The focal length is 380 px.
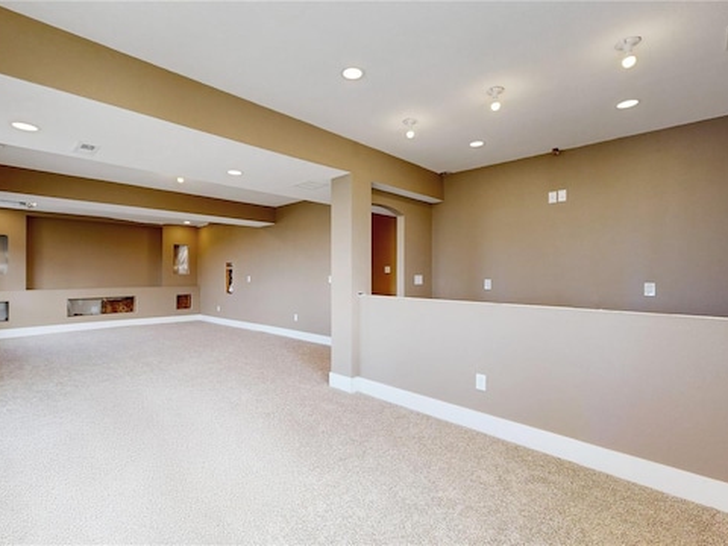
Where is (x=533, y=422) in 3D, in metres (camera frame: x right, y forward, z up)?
(1.28, 2.99, -1.14)

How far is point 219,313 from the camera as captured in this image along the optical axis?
9231 millimetres

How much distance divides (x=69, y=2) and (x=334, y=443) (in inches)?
126

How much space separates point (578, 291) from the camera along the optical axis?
14.2 feet

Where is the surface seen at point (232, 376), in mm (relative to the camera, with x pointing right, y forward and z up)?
(-1619, 4650, -1275)

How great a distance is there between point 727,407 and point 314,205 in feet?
19.3

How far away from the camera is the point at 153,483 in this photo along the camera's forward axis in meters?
2.31

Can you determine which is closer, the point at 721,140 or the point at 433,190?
the point at 721,140

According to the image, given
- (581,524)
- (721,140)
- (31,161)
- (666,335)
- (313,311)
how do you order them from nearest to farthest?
(581,524) → (666,335) → (721,140) → (31,161) → (313,311)

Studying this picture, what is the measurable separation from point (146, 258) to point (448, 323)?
28.9ft

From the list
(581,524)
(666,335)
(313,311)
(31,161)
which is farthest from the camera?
(313,311)

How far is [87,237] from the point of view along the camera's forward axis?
28.4 feet

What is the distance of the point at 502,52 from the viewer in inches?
98.6

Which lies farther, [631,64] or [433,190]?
[433,190]

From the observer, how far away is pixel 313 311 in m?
7.02

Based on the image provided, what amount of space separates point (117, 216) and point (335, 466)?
7786mm

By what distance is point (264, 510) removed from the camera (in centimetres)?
209

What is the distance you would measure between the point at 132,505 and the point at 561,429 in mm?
2827

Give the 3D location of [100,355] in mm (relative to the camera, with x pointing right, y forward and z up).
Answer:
(-3968, 5610, -1244)

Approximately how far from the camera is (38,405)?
3539mm

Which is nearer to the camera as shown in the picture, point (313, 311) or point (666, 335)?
point (666, 335)

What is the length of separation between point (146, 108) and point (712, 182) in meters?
4.70

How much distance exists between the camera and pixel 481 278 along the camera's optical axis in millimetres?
5062
